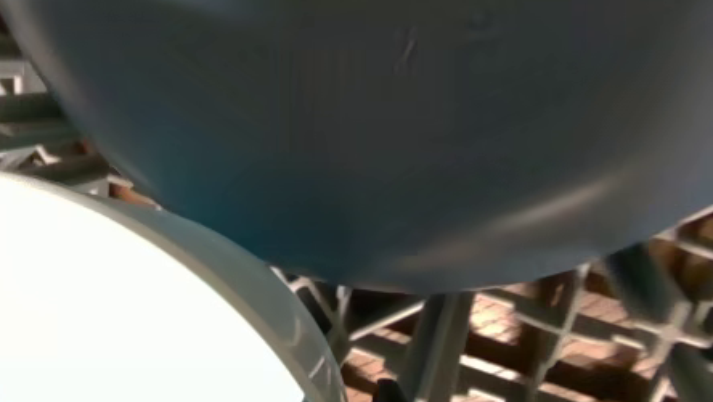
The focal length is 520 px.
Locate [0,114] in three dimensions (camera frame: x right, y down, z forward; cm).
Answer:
(-8.6, -2.1, 12.8)

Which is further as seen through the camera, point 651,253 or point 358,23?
point 651,253

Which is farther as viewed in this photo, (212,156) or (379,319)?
(379,319)

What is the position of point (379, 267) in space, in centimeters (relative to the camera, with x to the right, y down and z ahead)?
(0.5, 1.5, 11.3)

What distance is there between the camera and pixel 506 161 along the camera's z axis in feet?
0.288

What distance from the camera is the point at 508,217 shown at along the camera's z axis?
0.313ft

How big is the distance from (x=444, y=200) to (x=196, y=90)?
2.00 inches

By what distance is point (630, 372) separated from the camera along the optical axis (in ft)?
0.597

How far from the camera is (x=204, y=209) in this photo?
11.6cm

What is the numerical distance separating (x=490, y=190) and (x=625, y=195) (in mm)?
23

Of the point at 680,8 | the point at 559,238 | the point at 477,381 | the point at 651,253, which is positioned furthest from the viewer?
the point at 477,381

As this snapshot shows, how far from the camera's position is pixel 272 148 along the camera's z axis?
100mm

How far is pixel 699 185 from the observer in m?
0.091

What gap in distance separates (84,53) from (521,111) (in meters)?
0.085

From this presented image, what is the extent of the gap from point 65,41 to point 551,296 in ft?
0.507

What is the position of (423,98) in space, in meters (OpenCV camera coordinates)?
(0.011, -0.017, 0.087)

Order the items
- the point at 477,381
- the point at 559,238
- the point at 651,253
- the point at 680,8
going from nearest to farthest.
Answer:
the point at 680,8 → the point at 559,238 → the point at 651,253 → the point at 477,381

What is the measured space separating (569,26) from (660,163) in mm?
28

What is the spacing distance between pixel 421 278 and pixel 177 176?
0.189 feet

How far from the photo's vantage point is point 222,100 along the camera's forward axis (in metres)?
0.099

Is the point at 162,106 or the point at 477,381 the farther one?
the point at 477,381

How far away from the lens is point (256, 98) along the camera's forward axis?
3.80 inches

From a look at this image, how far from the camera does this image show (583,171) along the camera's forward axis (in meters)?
0.087
